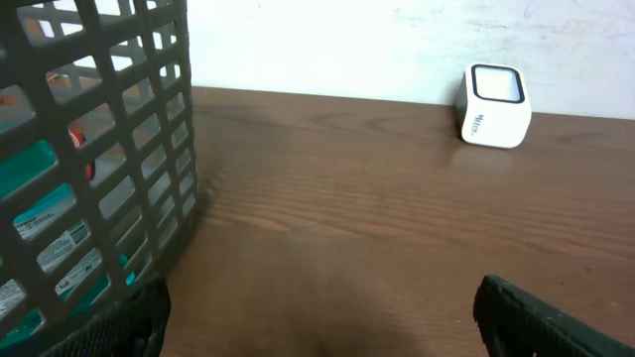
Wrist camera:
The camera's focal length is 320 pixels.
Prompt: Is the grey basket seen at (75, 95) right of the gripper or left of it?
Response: Easy: left.

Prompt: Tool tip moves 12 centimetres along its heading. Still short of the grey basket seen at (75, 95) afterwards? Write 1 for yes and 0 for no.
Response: 0

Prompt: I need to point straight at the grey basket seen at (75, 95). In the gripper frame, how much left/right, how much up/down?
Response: It's 10.8 centimetres to the left and 4.3 centimetres up.

